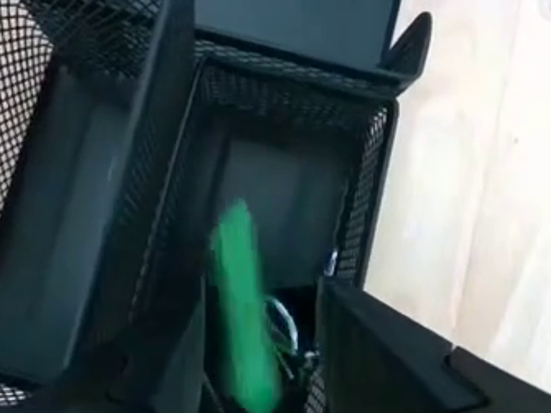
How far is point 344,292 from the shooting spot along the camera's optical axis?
0.099 meters

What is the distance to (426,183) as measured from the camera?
0.179 meters

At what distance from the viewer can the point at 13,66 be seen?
0.542ft

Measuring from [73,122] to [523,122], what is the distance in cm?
14.7

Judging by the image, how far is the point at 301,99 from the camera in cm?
15.5

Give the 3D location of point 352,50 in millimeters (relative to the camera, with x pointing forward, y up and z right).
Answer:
(181, 51, 25)

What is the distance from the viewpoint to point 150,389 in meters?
0.064

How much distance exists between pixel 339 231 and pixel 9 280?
0.343 ft

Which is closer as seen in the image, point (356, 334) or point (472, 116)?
point (356, 334)

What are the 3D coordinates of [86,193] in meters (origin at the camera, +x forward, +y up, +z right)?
(0.164, 0.004, -0.060)

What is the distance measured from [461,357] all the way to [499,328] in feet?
0.361

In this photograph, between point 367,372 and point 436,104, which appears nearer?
point 367,372

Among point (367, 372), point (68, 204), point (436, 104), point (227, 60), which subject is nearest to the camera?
point (367, 372)

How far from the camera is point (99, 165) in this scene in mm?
166

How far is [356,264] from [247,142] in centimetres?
5.2

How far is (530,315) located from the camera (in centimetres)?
17.7

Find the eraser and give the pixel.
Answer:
(242, 311)

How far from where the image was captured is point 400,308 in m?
0.172
